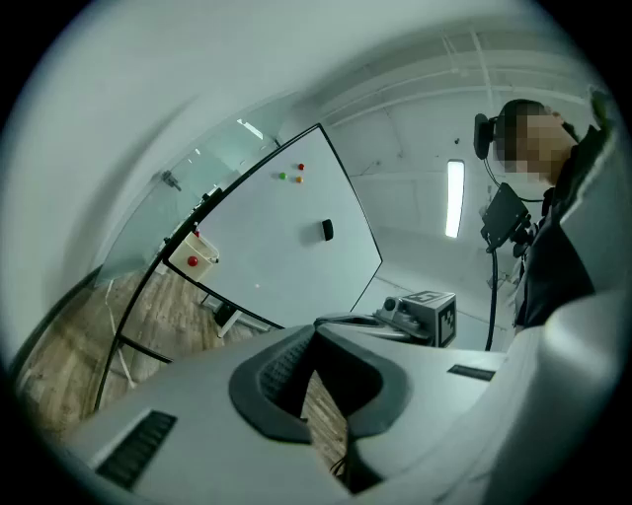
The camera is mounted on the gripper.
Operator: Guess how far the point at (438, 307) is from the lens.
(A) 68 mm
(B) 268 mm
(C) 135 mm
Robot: C
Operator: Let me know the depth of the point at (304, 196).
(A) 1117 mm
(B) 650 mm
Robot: B
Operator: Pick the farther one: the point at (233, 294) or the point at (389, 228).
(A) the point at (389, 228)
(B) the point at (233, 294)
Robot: A
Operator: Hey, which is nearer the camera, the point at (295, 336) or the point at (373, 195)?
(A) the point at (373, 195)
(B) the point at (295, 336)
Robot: B
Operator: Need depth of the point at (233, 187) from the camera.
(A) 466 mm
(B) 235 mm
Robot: A
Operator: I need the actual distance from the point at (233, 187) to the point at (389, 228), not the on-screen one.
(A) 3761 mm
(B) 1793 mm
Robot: A
